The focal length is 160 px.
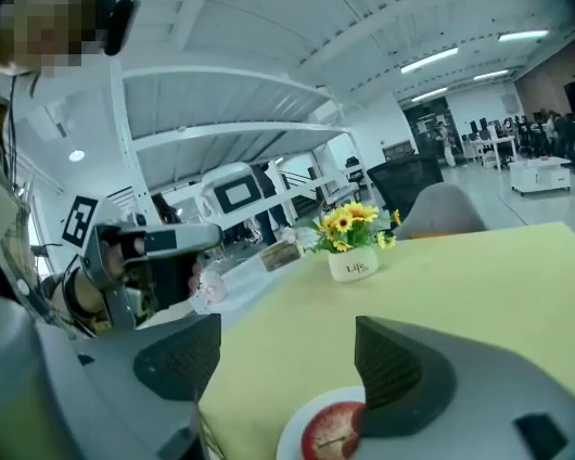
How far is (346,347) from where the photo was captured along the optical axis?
0.704ft

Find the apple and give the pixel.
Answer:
(328,442)

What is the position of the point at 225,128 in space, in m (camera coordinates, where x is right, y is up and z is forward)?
(-0.304, 0.501, 0.706)

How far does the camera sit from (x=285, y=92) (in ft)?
4.00

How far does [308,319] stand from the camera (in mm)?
311

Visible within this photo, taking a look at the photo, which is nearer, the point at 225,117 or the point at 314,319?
the point at 314,319

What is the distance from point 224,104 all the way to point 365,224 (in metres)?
1.38

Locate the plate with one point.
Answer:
[289, 456]

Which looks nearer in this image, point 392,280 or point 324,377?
point 324,377

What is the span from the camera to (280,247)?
0.92 m

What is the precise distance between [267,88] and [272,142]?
45.9 centimetres

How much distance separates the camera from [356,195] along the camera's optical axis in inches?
68.80

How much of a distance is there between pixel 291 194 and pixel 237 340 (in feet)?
2.52

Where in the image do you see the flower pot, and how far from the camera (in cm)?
[353,262], 35.9 cm

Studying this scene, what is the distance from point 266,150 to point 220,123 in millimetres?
534

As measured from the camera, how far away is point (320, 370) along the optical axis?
0.19 meters

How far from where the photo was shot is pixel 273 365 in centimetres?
23.1

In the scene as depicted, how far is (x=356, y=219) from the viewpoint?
1.068 feet

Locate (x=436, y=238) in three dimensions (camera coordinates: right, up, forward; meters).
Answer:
(0.410, -0.018, 0.358)

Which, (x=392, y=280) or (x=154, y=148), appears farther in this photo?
(x=154, y=148)
